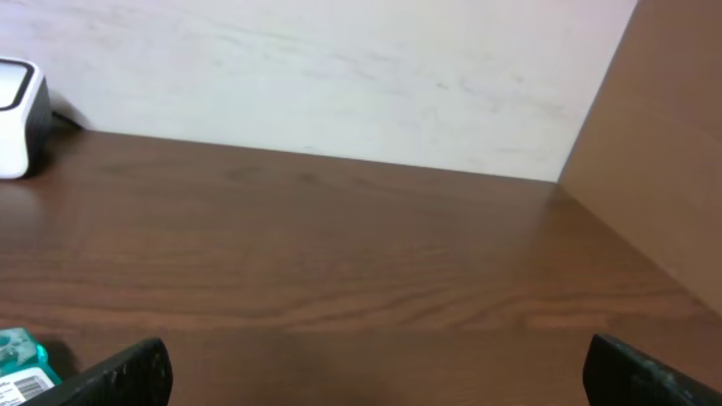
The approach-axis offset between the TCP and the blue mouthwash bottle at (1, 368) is 3.3 inches.
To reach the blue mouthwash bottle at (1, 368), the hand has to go left.
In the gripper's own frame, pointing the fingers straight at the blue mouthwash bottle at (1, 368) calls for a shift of 7.4 inches left and 3.2 inches down.
